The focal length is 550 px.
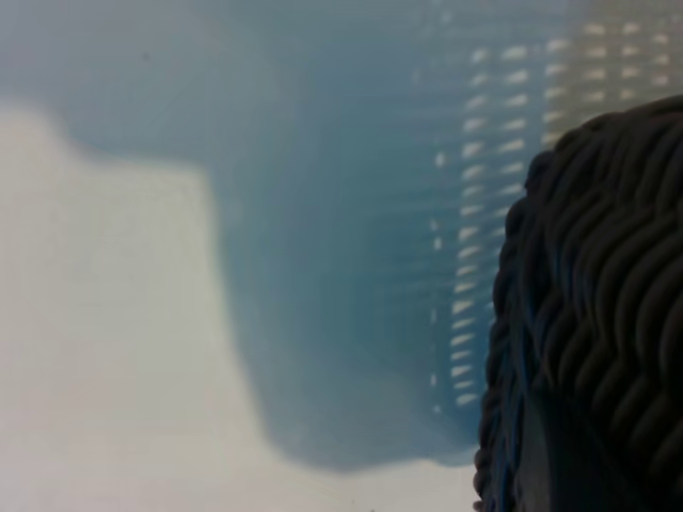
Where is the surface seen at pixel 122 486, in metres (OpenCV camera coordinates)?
(-0.070, 0.076, 0.173)

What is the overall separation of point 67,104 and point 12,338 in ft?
0.20

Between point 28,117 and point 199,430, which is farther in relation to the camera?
point 199,430

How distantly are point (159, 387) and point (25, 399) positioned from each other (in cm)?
3.4

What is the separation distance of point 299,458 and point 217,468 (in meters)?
0.03

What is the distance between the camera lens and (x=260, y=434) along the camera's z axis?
0.18m

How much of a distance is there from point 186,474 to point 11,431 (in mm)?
55

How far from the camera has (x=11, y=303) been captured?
0.442 ft

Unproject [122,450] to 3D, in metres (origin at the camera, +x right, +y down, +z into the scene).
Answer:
(-0.068, 0.063, 0.167)

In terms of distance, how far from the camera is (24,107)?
11.7cm

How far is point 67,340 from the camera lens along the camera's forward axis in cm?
14.4

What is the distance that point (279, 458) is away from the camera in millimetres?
194

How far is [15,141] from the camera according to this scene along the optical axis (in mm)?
119

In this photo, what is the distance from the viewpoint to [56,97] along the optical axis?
0.388ft

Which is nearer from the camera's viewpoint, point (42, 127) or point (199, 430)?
point (42, 127)

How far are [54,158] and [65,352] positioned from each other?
5.3cm

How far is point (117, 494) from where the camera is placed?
17.4cm

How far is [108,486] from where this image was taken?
6.74 inches

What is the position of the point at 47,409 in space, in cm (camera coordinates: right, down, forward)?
(-8.2, 4.5, 15.1)

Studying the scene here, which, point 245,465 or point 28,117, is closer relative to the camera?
point 28,117

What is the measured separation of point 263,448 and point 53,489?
0.06 meters
